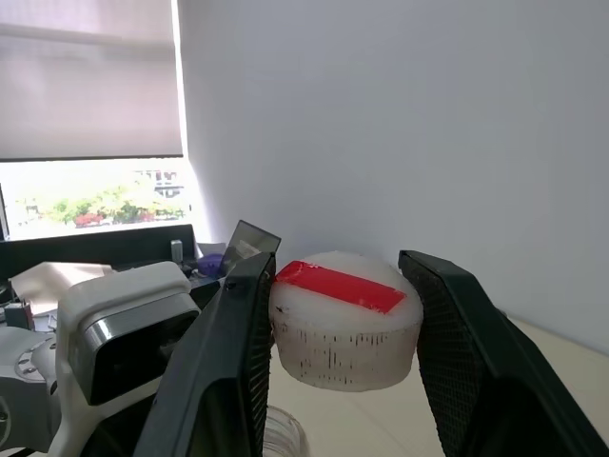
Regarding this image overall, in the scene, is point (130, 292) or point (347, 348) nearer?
point (347, 348)

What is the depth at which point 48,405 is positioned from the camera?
0.181 meters

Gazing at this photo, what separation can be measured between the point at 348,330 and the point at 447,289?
2.2 cm

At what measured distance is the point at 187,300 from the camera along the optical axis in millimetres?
146

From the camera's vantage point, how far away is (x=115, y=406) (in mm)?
144

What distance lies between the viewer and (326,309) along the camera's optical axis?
3.24 inches

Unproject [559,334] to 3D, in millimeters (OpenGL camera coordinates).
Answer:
(426, -173, -604)

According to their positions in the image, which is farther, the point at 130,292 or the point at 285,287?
the point at 130,292

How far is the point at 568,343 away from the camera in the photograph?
57.1 cm

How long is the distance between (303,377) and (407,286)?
3.3 centimetres

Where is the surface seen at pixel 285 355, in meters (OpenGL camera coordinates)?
(-0.003, -0.030, -0.087)

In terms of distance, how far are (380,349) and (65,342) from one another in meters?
0.116

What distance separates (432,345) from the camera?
82 mm

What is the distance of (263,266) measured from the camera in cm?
8.8

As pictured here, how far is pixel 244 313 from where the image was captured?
7.0 centimetres

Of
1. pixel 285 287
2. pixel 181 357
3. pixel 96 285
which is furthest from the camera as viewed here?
pixel 96 285

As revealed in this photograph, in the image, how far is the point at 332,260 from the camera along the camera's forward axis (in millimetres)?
96

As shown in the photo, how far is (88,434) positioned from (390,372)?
0.135 meters

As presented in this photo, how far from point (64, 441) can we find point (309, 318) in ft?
0.450

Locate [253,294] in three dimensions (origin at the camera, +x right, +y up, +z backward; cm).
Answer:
(-0.9, -1.3, -7.5)

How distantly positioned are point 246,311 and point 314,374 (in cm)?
2.6

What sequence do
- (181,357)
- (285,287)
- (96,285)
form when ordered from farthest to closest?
(96,285), (285,287), (181,357)

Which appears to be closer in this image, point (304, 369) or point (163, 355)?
point (304, 369)
